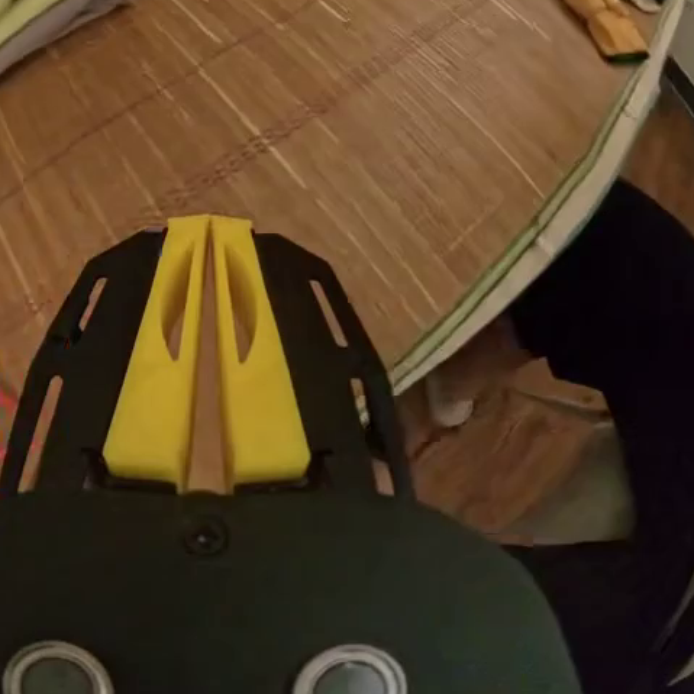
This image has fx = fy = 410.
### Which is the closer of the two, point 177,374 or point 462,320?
point 177,374

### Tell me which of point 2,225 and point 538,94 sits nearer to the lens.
point 2,225

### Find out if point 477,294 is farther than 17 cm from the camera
Yes

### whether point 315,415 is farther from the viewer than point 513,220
No

